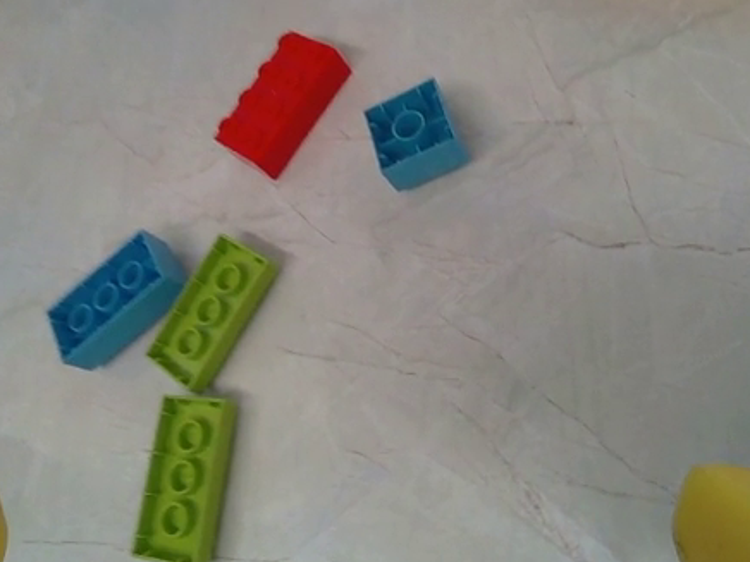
In image coordinates, the gripper lies on the following side of the blue lego at <133, 289>: right.
With the camera unmoved, the horizontal direction the green brick at <221, 298> must move in to be centred is right.
